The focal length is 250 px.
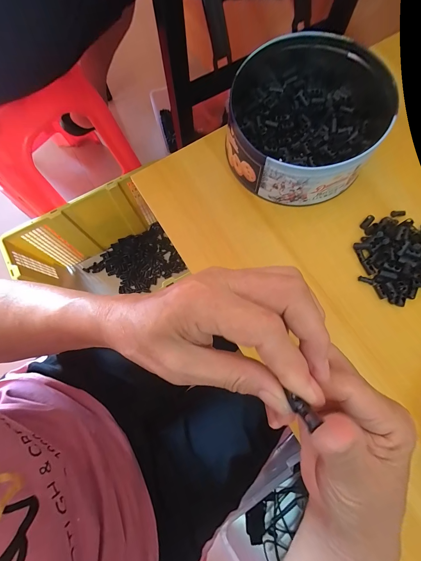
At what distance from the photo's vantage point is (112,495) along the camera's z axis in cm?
27.3

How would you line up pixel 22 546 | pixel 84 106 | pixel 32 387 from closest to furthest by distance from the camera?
pixel 22 546, pixel 32 387, pixel 84 106

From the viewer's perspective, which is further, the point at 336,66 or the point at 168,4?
the point at 336,66

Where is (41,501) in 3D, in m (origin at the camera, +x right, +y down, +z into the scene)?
(-0.125, 0.164, 0.184)

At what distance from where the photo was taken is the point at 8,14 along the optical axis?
1.421ft

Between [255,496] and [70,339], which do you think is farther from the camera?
[255,496]

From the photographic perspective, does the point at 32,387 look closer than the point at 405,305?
No

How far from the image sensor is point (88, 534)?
0.226 m

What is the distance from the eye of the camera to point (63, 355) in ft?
1.280

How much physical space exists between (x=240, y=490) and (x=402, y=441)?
0.330 m

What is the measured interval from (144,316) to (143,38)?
3.289 feet

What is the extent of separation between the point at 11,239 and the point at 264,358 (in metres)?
0.773

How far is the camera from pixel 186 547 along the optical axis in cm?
33.5

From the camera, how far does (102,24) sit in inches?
18.99

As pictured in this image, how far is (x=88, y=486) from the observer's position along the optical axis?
255 mm

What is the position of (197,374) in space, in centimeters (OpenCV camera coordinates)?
(-0.7, 5.3, 13.9)

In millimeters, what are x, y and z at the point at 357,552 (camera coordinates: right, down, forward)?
(90, 167, 153)

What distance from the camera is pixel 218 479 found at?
1.155 feet

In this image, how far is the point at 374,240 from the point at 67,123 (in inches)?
35.39

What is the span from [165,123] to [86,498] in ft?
3.653

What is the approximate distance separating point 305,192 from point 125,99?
115.4 cm

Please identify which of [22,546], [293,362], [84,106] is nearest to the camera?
[293,362]

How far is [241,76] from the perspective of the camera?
1.053 ft
